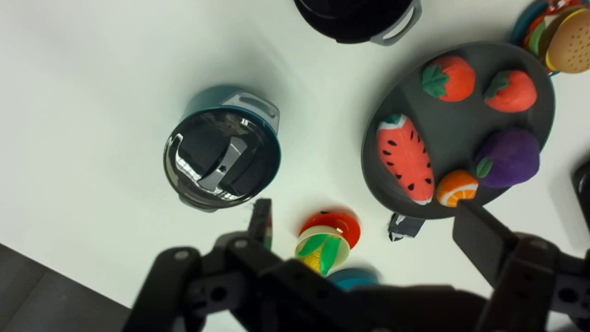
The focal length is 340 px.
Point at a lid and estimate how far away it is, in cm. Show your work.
Position in the image: (222, 152)
Edges: (165, 171), (278, 143)
Span in pixels = sqrt((278 - 165)^2 + (171 - 143)^2) = 116 px
Actual span ≈ 11.9 cm
Distance from the camera = focal length * actual span / span in pixels = 340 * 11.9 / 116 = 34.9 cm
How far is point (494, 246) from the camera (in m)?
0.127
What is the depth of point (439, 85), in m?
0.385
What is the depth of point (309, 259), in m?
0.501
